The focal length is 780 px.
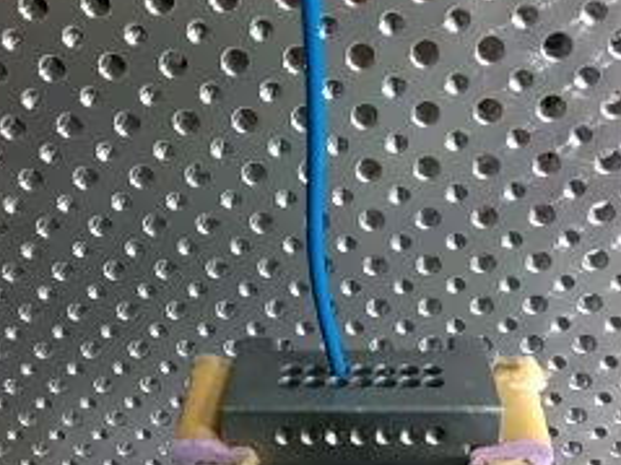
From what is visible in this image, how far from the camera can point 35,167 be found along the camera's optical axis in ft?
0.931

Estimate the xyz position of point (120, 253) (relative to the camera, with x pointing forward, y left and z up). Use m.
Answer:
(0.301, 0.072, -0.008)

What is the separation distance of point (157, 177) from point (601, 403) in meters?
0.202

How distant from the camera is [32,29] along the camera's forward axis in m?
0.256

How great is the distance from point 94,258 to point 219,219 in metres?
0.053

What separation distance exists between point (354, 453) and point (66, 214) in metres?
0.208

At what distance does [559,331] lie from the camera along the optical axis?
0.300m

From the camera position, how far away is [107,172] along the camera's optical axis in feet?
0.923

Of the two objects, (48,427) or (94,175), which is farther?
(48,427)

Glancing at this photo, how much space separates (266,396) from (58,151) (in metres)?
0.195

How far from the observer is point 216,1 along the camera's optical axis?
0.246 m

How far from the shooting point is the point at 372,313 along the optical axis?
30.6 centimetres

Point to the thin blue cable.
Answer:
[315,159]

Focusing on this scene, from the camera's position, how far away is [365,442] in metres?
0.111

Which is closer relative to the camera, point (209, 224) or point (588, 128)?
point (588, 128)

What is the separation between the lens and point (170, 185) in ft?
0.926

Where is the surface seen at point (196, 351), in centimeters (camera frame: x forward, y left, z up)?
(32.5, 4.7, -5.0)
